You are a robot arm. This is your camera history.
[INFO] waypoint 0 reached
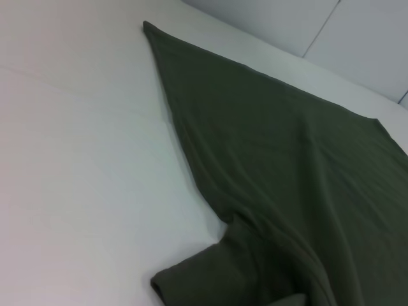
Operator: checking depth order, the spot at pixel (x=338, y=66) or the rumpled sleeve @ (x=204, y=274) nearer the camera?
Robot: the rumpled sleeve @ (x=204, y=274)
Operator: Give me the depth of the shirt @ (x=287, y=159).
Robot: 17.9 inches
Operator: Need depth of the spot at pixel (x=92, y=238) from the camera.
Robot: 9.0 inches
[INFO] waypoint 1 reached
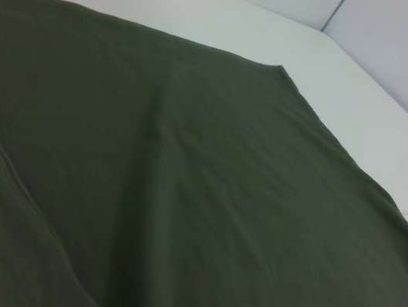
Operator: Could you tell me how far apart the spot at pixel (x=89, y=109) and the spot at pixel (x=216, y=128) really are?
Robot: 5.5 inches
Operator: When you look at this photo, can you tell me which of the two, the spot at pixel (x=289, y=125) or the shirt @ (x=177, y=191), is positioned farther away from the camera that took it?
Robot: the spot at pixel (x=289, y=125)
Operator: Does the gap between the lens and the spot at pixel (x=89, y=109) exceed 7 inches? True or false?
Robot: true
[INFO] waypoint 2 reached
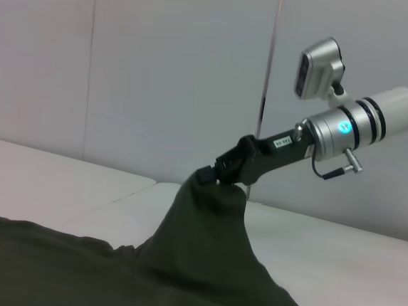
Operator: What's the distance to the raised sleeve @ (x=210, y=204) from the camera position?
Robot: 19.8 inches
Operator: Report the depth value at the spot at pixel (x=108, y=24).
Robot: 34.8 inches
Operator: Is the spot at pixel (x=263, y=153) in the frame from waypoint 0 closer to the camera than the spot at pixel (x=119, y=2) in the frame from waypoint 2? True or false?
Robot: true
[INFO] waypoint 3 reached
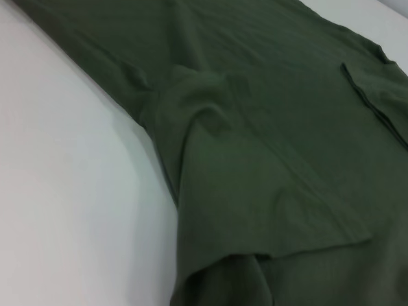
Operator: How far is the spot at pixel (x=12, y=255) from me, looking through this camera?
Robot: 8.0 inches
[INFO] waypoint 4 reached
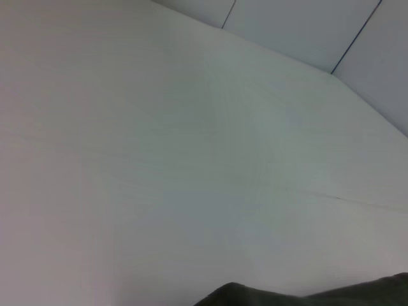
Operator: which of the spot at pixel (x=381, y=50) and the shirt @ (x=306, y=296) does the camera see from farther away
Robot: the spot at pixel (x=381, y=50)
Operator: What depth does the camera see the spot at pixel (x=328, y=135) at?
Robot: 24.4 inches
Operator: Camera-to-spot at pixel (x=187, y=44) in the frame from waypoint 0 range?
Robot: 25.0 inches
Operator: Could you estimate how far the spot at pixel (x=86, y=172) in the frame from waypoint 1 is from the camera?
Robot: 13.2 inches
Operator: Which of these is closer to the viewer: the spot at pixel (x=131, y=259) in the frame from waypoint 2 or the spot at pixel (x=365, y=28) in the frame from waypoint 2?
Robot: the spot at pixel (x=131, y=259) in the frame from waypoint 2
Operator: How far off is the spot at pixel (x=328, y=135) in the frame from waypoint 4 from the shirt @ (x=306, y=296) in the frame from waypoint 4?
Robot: 15.3 inches
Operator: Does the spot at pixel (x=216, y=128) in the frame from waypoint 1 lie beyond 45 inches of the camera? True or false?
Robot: false
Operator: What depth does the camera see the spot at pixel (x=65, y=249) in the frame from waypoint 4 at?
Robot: 8.6 inches
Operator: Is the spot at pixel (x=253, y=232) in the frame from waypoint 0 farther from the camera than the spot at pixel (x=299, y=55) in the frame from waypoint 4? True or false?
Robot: false
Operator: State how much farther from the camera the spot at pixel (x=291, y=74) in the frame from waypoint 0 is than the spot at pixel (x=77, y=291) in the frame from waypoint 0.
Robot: 24.4 inches
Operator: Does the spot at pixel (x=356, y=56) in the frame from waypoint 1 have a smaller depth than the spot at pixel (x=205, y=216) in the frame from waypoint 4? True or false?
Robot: false
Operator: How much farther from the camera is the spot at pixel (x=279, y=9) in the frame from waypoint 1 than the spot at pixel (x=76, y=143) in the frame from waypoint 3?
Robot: 28.9 inches
